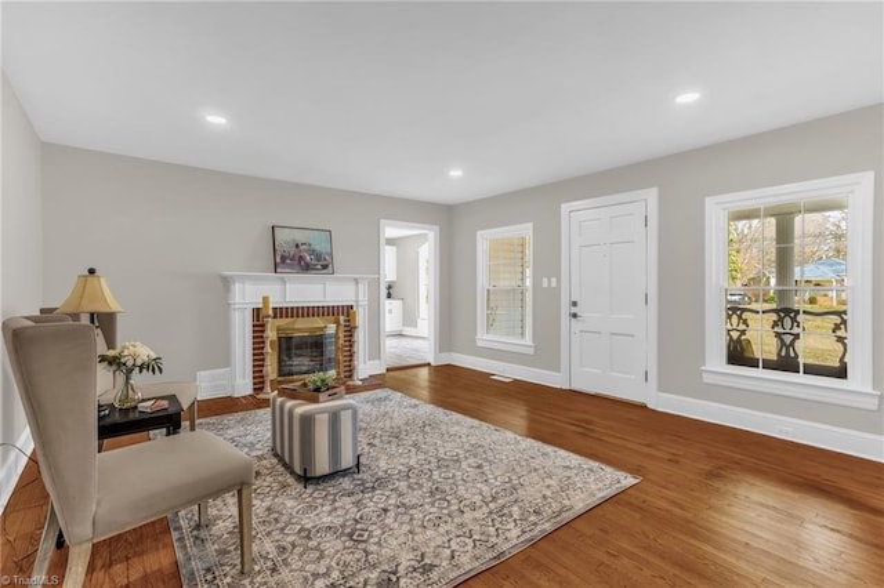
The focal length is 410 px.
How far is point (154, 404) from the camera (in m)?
2.48
